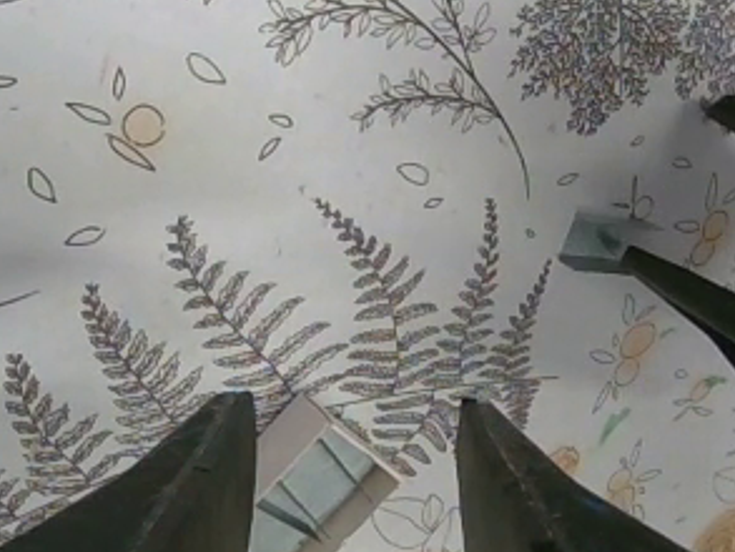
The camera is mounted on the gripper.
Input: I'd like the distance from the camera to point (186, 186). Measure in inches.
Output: Point (186, 186) sits about 7 inches away.
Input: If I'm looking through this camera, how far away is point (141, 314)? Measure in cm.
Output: Roughly 18 centimetres from the viewpoint.
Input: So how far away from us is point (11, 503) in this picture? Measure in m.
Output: Somewhere near 0.18 metres.
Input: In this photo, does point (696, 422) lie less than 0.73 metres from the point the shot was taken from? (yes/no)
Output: yes
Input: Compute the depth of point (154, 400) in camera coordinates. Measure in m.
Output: Around 0.19 metres.
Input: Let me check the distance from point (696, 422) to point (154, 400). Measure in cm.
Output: About 18 centimetres.
